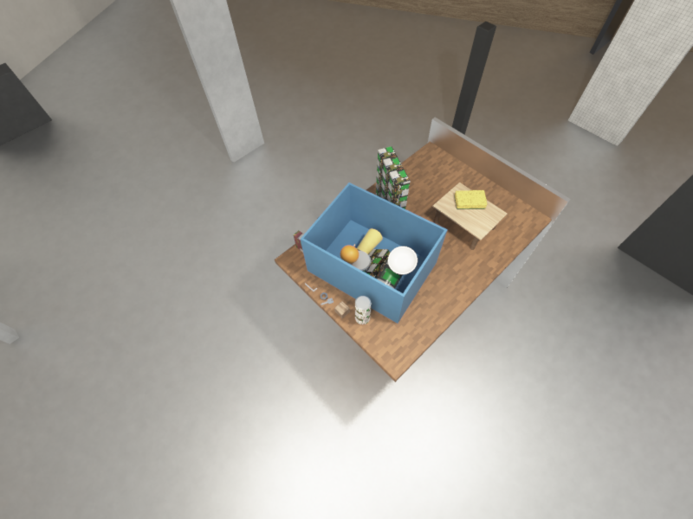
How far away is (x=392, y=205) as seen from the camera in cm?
139.4

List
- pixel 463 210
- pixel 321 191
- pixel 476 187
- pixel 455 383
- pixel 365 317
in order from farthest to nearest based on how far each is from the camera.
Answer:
pixel 321 191 → pixel 455 383 → pixel 476 187 → pixel 463 210 → pixel 365 317

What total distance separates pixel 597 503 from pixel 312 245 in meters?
1.59

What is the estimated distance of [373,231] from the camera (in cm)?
150.8

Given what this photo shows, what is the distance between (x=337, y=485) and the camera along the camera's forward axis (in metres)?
1.68

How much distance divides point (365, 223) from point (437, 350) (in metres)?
0.81

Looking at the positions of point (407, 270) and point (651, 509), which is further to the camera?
point (651, 509)

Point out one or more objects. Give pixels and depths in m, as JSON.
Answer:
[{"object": "can", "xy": [362, 310], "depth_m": 1.286}, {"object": "bowl", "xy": [402, 259], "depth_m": 1.364}, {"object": "sponge", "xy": [470, 200], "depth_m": 1.509}, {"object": "box", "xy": [391, 178], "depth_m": 1.366}]

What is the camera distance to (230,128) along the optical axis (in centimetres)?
248.2

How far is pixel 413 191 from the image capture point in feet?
5.61

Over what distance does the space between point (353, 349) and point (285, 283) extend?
0.54 metres

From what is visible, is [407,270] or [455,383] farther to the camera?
[455,383]

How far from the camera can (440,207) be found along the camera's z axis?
153.2cm

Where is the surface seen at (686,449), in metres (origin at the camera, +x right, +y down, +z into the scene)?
(1.482, 0.829, 1.713)

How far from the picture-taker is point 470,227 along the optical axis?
147.7 cm

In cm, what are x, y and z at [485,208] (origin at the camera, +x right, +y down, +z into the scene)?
(53.8, -19.6, 152.2)

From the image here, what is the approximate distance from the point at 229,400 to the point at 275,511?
0.51 m

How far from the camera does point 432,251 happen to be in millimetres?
1290
